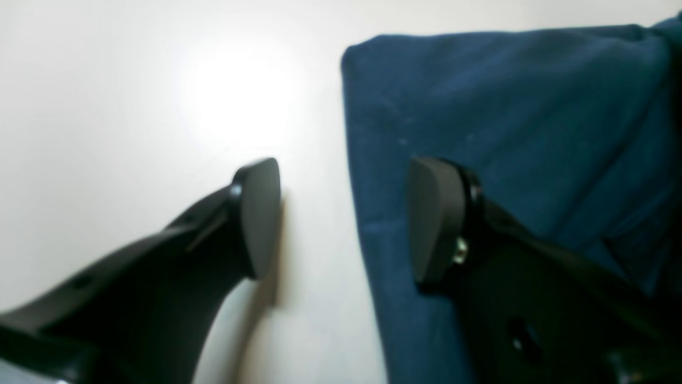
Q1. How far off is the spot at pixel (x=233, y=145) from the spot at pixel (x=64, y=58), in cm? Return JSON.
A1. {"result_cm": 8.5}

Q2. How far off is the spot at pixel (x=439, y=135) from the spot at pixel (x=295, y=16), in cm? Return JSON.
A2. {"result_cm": 9.5}

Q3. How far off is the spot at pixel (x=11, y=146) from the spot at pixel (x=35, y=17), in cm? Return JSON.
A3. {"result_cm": 6.4}

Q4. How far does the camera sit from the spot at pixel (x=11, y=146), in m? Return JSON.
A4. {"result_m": 0.115}

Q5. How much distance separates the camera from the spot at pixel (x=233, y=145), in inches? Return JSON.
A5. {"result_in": 5.0}

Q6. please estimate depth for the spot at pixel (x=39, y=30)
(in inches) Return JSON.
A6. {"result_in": 5.0}

